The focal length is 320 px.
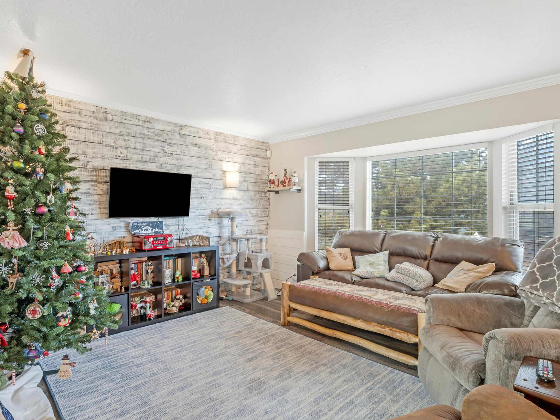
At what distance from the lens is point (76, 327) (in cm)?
228

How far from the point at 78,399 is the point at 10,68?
2.70 m

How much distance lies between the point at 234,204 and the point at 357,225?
189cm

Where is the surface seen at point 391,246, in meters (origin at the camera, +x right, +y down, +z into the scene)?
(1.32, 0.44, 3.85)

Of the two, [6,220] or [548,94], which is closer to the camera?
[6,220]

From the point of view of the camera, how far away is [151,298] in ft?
11.8

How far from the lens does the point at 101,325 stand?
241cm

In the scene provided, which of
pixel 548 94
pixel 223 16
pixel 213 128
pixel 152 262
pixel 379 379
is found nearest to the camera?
pixel 223 16

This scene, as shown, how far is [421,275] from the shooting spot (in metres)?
3.27

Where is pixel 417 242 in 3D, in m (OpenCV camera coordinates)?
(1.57, 0.37, 3.68)

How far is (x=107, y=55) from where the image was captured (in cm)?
244

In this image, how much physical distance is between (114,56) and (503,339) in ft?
9.98

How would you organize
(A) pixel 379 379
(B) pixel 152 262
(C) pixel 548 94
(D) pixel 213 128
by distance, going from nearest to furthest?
(A) pixel 379 379 → (C) pixel 548 94 → (B) pixel 152 262 → (D) pixel 213 128

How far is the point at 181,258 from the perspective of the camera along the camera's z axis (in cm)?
395

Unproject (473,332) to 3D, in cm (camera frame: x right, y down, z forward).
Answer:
(121, 77, 203)

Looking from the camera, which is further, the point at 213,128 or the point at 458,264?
the point at 213,128

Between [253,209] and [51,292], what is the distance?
320 centimetres

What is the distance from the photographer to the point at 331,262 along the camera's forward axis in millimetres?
3904

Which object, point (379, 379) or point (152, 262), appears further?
point (152, 262)

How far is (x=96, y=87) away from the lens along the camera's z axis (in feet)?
10.1

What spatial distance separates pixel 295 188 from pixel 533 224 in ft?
9.27

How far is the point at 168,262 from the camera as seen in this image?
3704mm

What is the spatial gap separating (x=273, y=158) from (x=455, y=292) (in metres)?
3.35
